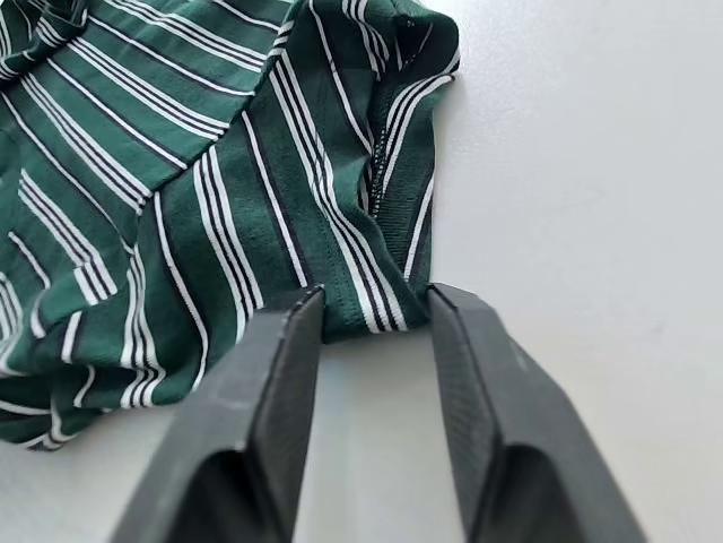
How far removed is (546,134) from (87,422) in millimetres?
206

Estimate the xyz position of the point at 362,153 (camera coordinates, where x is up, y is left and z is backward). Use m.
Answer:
(0.045, 0.001, -0.116)

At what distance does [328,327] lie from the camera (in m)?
0.10

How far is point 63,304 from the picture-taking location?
13.0 centimetres

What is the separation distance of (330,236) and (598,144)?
0.09 metres

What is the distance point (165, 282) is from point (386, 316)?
0.08 metres

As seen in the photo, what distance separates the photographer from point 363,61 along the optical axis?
122 millimetres

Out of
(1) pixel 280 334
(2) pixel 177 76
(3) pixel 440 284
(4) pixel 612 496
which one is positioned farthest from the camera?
(2) pixel 177 76

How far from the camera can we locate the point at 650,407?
0.09 meters

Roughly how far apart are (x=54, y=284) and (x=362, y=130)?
13.9cm

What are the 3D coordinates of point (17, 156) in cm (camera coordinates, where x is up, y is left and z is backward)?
(6.8, 18.1, -17.5)

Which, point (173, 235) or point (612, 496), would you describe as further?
point (173, 235)

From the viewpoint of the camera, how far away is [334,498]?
105 millimetres

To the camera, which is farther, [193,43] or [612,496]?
[193,43]

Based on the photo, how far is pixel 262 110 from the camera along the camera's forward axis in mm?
128

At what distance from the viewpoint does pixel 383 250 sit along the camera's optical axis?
103mm

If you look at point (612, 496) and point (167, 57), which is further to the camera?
point (167, 57)

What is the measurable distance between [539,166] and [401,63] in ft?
0.20

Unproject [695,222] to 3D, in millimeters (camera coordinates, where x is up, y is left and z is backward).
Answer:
(18, -92, -95)

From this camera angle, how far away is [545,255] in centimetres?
10.4

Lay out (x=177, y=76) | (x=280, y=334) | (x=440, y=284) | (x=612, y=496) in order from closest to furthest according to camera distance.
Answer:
(x=612, y=496), (x=280, y=334), (x=440, y=284), (x=177, y=76)

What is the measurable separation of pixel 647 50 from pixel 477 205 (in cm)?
7.3

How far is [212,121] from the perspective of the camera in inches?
5.36
